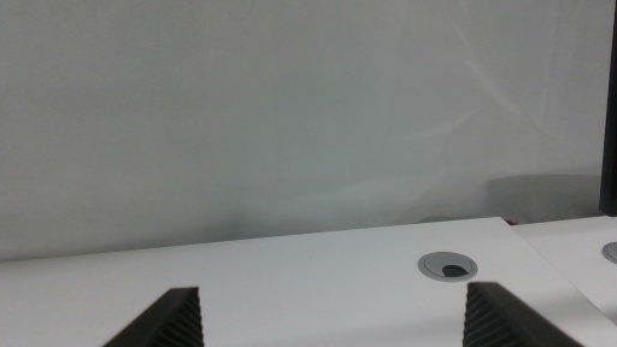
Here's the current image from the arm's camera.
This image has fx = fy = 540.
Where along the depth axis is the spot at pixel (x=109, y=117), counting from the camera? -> about 0.556 metres
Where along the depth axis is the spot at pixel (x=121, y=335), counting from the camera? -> about 0.095 metres
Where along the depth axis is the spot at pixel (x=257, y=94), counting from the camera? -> about 0.584 metres
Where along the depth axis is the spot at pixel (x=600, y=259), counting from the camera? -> about 0.587 metres
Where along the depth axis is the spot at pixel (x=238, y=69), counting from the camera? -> about 0.569 metres
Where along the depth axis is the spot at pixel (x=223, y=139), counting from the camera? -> about 0.593 metres
